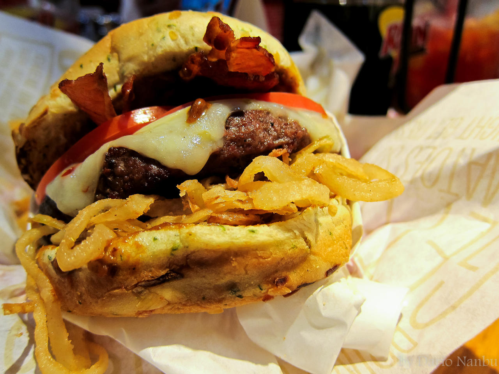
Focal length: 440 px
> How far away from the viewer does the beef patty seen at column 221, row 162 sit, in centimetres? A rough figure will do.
15 centimetres
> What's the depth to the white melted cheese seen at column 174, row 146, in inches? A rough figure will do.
6 inches
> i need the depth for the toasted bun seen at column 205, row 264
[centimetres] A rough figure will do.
13 centimetres
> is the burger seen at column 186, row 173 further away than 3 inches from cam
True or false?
true
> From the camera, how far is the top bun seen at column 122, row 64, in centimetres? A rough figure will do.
16 centimetres
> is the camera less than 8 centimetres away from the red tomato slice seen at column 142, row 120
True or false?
false
